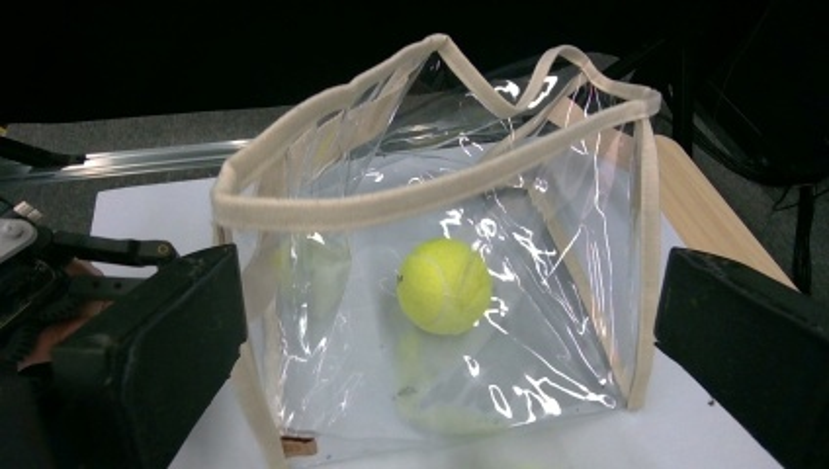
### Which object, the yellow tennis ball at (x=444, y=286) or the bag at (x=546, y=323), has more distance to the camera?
the bag

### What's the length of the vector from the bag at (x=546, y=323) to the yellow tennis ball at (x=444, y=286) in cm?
10.5 cm

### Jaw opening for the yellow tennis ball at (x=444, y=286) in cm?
6.5 cm

